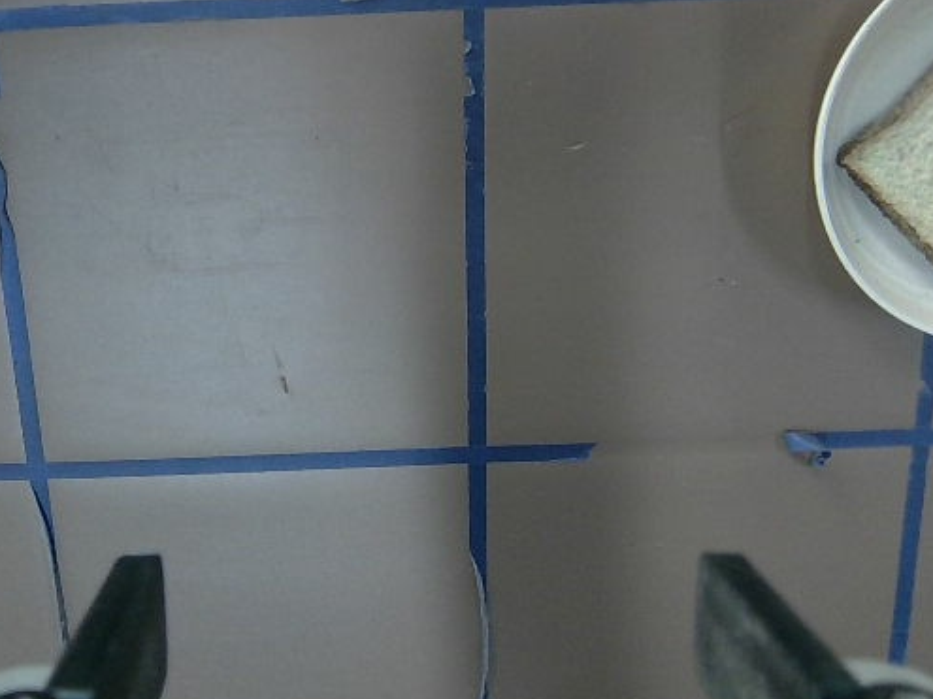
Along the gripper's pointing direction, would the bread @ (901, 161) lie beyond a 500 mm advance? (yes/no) no
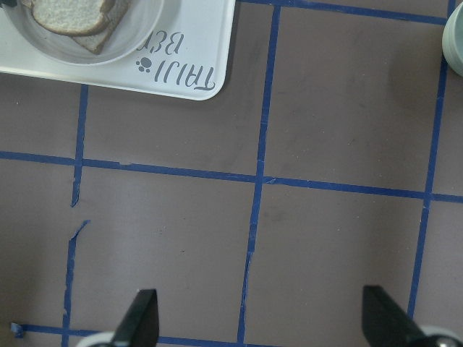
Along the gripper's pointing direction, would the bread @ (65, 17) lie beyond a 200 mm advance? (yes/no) yes
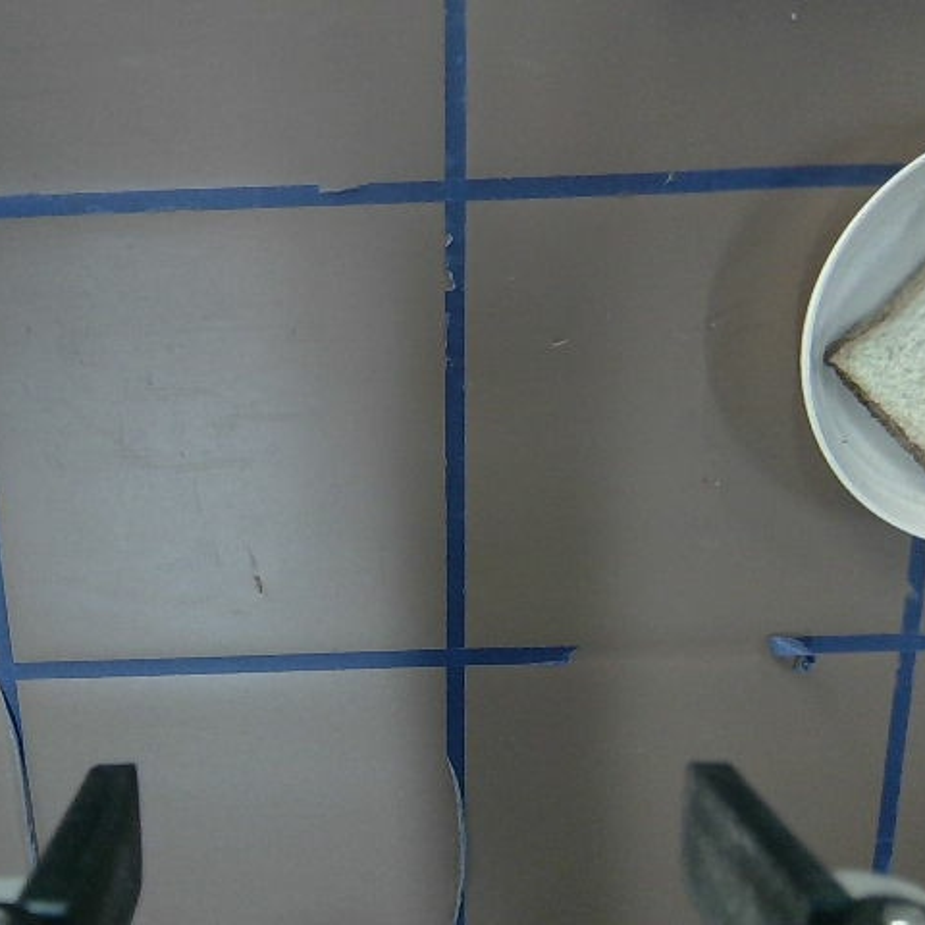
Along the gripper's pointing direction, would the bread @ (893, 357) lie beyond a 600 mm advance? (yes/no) no
